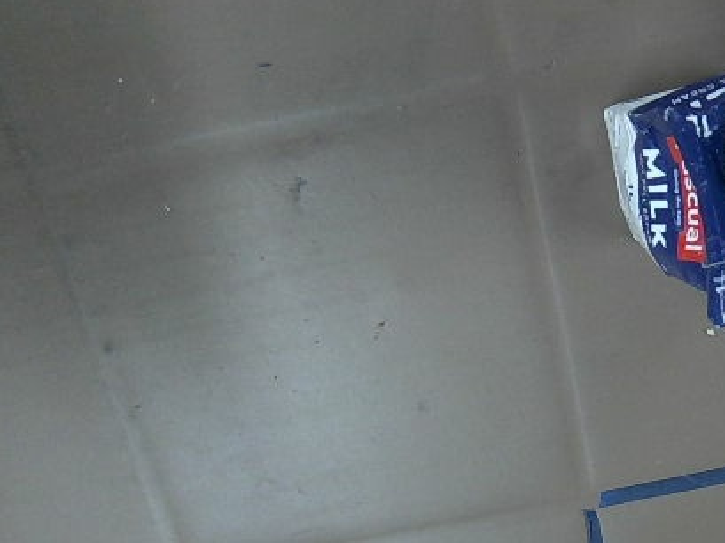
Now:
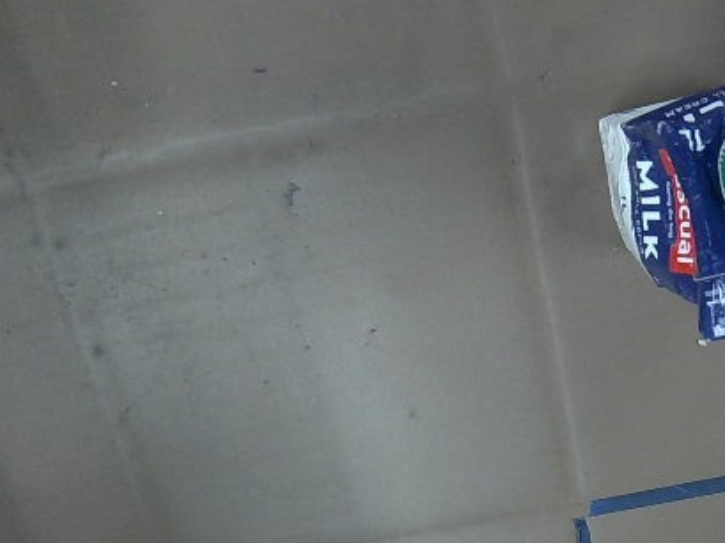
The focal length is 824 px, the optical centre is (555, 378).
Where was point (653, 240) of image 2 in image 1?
[660, 228]
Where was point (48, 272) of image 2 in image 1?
[58, 270]
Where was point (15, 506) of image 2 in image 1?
[28, 503]
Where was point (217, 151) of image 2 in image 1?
[223, 147]
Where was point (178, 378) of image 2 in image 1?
[188, 374]
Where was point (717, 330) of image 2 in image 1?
out of view
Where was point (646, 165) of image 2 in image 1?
[653, 153]
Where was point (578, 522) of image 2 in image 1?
[588, 513]
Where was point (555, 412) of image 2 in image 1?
[564, 404]
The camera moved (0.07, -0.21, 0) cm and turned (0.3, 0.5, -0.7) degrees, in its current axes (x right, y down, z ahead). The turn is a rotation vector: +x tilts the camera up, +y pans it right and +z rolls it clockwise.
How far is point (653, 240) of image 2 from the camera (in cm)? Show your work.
Same point in image 1: (660, 228)
Lens distortion: small
With the camera's turn undone = (660, 228) rotated by (-0.3, -0.5, 0.7) degrees = (654, 234)
Disparity in y = 234 − 240 = -6 px, too small to triangulate
Depth ≈ 30.9 cm
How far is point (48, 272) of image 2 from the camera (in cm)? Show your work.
Same point in image 1: (58, 270)
Lens distortion: small
With the camera's turn undone = (58, 270) rotated by (-0.3, -0.5, 0.7) degrees = (50, 268)
Disparity in y = 268 − 272 = -4 px, too small to triangulate
Depth ≈ 43.6 cm
